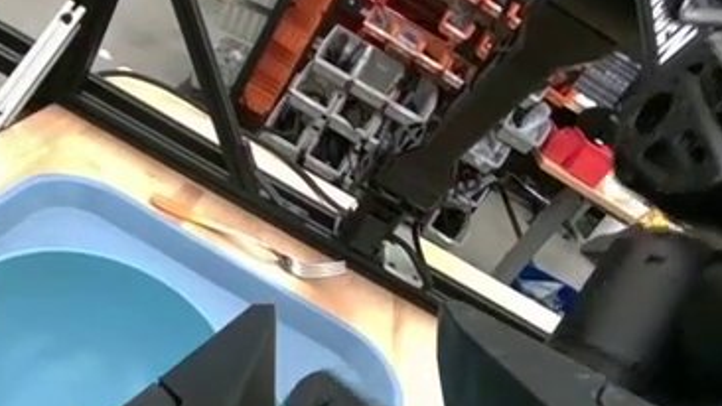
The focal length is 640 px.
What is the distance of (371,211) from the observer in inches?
26.99

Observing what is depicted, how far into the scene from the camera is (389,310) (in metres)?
0.671

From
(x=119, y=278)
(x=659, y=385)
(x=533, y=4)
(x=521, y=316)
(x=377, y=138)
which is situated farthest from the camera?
(x=377, y=138)

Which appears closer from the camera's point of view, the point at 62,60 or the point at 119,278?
the point at 119,278

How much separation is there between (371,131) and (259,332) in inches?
90.10

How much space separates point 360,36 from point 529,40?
1.887 meters

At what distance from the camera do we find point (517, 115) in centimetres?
224.8

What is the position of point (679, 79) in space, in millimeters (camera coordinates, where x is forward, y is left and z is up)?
(252, -117, 46)

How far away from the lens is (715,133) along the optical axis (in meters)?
0.230

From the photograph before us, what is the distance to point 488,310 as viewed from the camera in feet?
2.527

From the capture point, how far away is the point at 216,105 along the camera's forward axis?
0.639 m

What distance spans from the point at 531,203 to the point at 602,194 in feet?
5.247

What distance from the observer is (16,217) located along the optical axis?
1.500 ft

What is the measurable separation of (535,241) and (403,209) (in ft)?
7.061

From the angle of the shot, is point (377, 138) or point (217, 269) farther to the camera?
point (377, 138)

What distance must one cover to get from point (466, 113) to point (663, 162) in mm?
337

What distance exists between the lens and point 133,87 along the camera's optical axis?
74.9 centimetres

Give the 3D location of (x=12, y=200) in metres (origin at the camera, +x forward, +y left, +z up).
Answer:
(0.452, 0.261, 0.002)

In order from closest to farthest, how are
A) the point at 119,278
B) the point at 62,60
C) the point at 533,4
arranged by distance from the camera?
the point at 119,278
the point at 533,4
the point at 62,60

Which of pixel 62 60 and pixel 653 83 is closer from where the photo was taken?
pixel 653 83

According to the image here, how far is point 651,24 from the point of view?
32.6cm

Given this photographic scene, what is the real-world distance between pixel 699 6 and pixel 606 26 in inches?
5.51

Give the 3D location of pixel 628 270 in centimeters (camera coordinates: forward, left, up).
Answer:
(23.5, -9.3, -2.4)
